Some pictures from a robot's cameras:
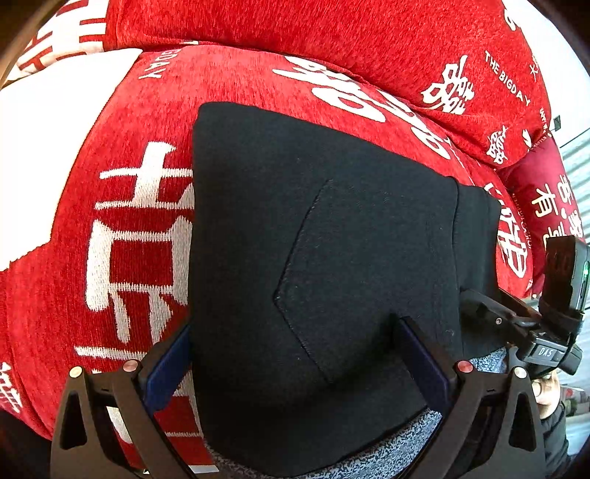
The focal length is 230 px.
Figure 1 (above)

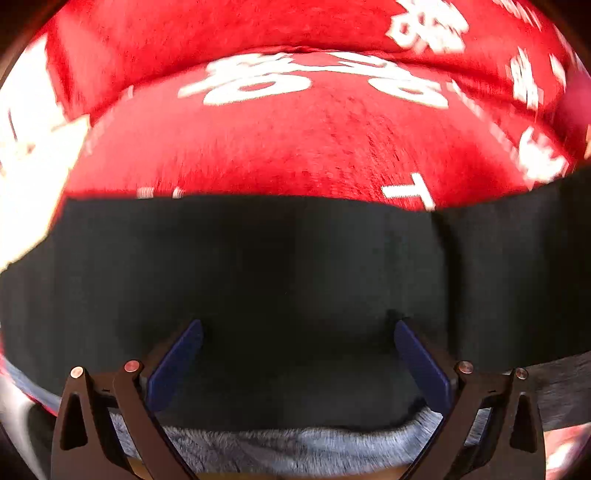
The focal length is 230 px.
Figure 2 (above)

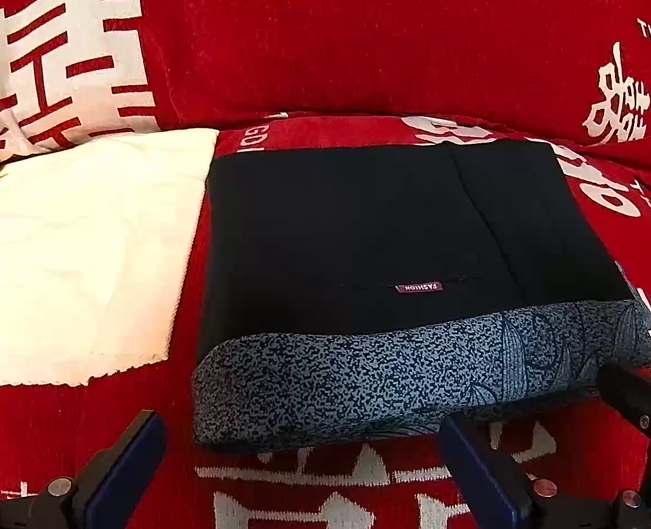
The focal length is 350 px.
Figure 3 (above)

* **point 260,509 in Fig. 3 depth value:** 146 millimetres
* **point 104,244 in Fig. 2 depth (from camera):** 116 millimetres
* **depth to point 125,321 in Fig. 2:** 104 millimetres
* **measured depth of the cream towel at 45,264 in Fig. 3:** 254 millimetres
